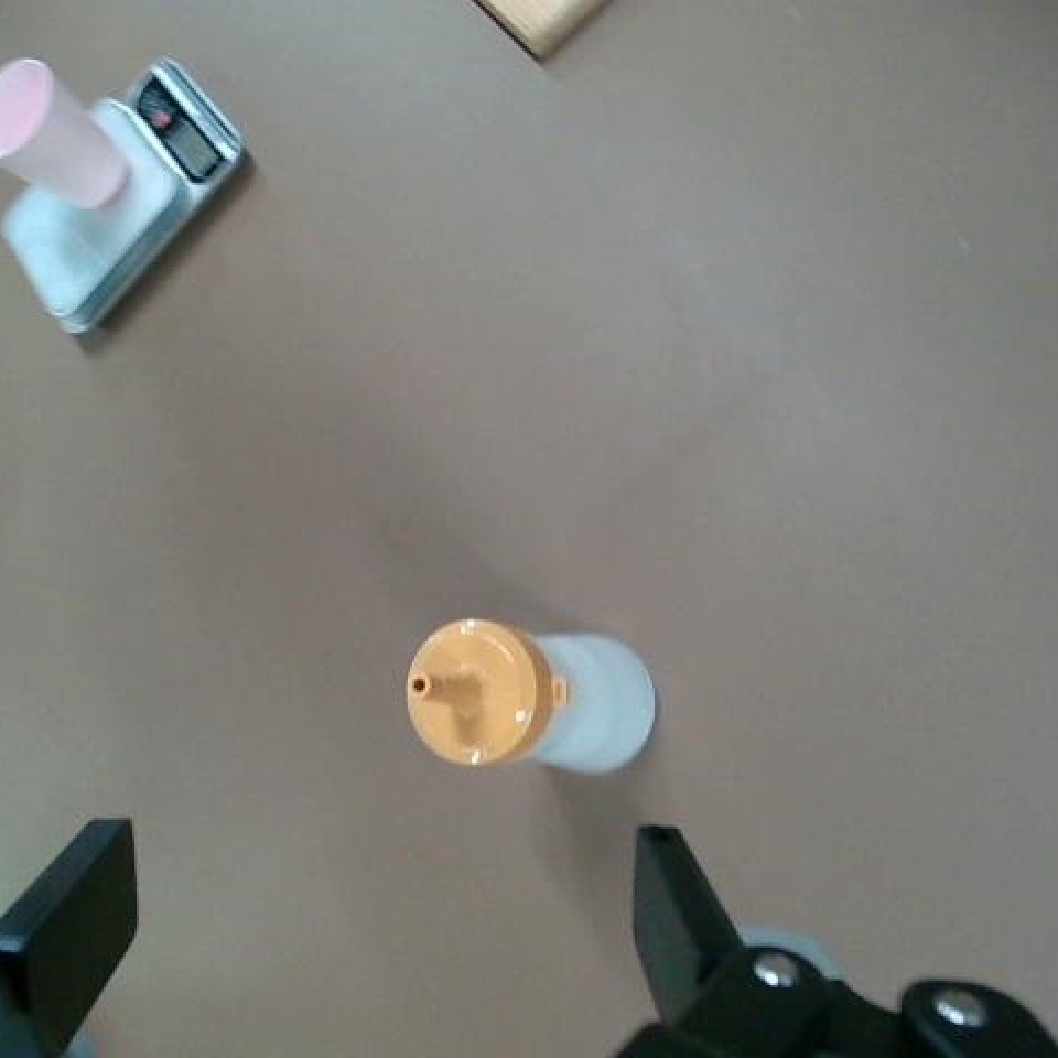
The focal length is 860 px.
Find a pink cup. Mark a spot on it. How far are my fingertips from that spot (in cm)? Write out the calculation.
Where the fingertips would meet: pixel (392, 843), depth ≈ 16.4 cm
Pink cup: pixel (29, 126), depth ≈ 57.2 cm
Forward = object depth − fingertip depth = 57.2 − 16.4 = 40.8 cm
Right of the fingertips ≈ -27.3 cm
Down from the fingertips ≈ -33.5 cm
Distance = √(forward² + right² + down²) = √(40.8² + (-27.3)² + (-33.5)²) = 59.4 cm
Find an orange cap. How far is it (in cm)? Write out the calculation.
Pixel: (483, 693)
Edges: (426, 640), (532, 746)
Size in the image = √((532 − 426)² + (746 − 640)²) = 150 px
Physical size ≈ 5.5 cm
Depth = focal length × physical size ÷ size in the image = 860 × 5.5 ÷ 150 = 31.5 cm
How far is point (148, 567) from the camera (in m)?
0.605
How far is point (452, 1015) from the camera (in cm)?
44.8
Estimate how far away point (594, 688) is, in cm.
36.6
